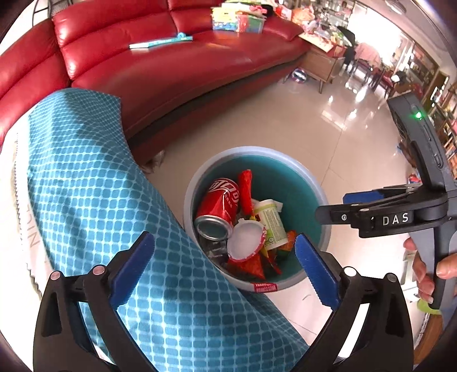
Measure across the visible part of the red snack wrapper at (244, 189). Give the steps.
Real size ≈ 7.8 cm
Endpoints: (244, 170), (246, 215)
Size in pixels = √((246 − 244)² + (215 − 170)²) = 45 px
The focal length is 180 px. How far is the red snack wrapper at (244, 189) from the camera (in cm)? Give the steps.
Depth = focal length × real size ÷ size in pixels = 180 × 7.8 ÷ 45 = 31.2 cm
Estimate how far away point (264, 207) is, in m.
0.308
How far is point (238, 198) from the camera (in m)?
0.299
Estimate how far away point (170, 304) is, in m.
0.113
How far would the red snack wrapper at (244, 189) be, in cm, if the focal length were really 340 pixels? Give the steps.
Depth = focal length × real size ÷ size in pixels = 340 × 7.8 ÷ 45 = 58.9 cm
